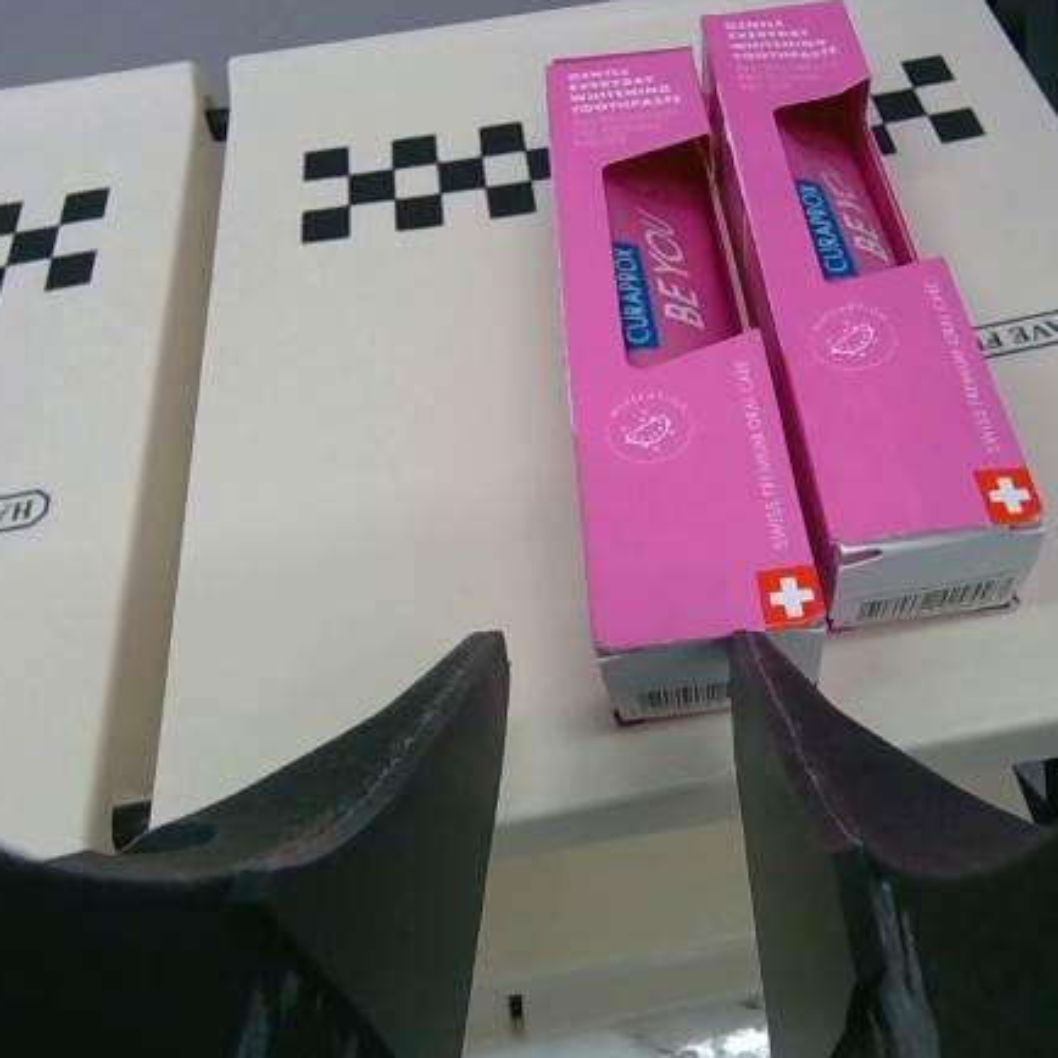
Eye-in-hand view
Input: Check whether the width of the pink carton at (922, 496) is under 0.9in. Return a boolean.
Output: false
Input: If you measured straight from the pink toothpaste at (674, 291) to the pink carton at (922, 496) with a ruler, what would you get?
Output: ~2.8in
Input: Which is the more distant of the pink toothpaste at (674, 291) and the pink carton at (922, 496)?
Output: the pink toothpaste
